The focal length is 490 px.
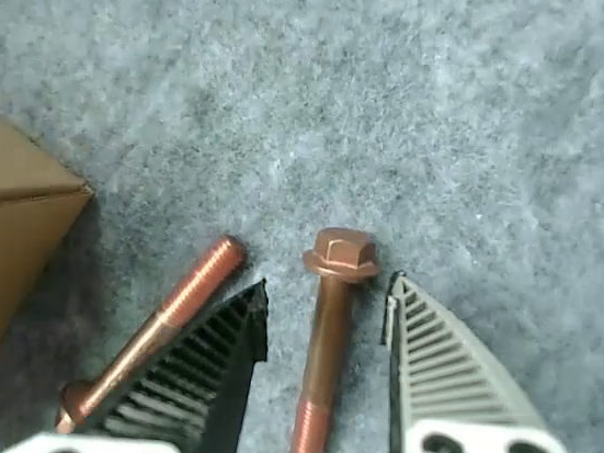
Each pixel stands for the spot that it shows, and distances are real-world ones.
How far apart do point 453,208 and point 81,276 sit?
11.0 cm

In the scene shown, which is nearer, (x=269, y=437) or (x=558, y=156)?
(x=558, y=156)

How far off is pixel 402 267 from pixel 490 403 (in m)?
0.051

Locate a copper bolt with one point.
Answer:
(327, 343)

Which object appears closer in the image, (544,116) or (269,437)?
(544,116)

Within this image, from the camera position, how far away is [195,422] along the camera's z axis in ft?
0.280

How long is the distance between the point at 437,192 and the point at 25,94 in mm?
122

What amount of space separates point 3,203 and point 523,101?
4.96 inches

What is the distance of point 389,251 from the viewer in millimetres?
135

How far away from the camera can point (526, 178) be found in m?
0.128

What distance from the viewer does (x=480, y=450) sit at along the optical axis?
77 mm

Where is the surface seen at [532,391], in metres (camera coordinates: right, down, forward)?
(0.062, 0.044, 0.135)

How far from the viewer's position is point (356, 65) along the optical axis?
0.428 feet

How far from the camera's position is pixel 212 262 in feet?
0.446

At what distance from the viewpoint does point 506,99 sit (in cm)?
12.6

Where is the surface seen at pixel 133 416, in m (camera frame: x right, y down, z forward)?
(-0.029, 0.033, 0.085)

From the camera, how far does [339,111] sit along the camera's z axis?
132 mm
